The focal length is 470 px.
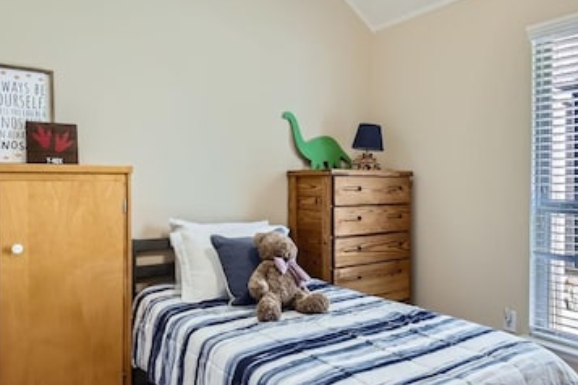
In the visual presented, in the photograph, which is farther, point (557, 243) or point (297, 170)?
point (297, 170)

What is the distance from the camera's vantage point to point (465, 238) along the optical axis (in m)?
3.29

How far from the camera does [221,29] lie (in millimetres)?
3325

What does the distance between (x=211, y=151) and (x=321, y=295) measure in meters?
1.40

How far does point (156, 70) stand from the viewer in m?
3.08

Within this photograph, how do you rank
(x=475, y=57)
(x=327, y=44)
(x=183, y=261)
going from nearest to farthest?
(x=183, y=261)
(x=475, y=57)
(x=327, y=44)

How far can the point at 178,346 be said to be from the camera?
85.8 inches

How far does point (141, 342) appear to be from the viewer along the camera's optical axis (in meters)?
2.57

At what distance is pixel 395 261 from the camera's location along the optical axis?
11.7ft

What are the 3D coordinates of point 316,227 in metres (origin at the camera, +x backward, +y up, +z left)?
(-3.36, -0.25, -0.21)

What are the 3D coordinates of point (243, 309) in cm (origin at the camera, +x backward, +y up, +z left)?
(-241, -59, 22)

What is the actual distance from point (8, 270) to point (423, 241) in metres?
2.70

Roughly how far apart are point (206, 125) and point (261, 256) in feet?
3.69

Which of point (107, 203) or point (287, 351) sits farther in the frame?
point (107, 203)

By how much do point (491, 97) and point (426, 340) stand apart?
6.30ft

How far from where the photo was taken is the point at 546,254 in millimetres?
2813

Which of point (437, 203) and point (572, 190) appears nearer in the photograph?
point (572, 190)

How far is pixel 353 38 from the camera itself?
13.2 ft

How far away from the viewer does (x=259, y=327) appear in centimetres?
211

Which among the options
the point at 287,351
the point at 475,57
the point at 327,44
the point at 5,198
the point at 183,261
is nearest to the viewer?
the point at 287,351

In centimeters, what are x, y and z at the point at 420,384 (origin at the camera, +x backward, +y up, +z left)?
(-148, -61, -42)

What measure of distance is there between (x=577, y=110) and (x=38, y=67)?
3.10 metres

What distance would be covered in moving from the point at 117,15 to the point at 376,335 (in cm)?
241
